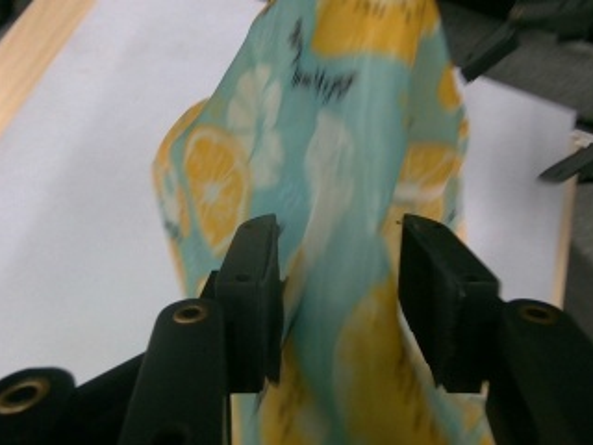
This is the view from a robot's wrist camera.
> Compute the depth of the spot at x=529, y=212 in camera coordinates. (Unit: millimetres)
The depth is 382 millimetres.
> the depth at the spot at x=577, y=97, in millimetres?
1286 millimetres from the camera.
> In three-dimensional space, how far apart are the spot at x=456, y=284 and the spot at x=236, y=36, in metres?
About 0.398 metres apart.
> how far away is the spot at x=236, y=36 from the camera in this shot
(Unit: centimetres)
Depth: 40.5 centimetres.
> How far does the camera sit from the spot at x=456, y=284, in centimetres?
About 7.4 centimetres.
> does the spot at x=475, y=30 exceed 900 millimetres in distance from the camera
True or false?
true
